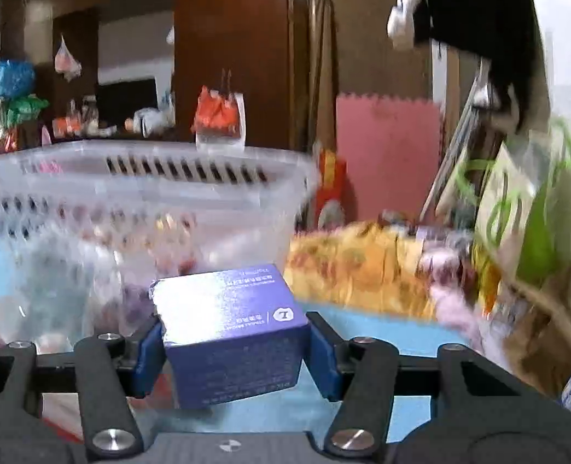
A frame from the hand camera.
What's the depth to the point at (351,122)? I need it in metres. Approximately 2.66m.
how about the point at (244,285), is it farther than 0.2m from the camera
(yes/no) no
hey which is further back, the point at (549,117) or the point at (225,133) The point at (225,133) is farther.
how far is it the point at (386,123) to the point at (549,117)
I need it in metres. Somewhere around 1.73m.
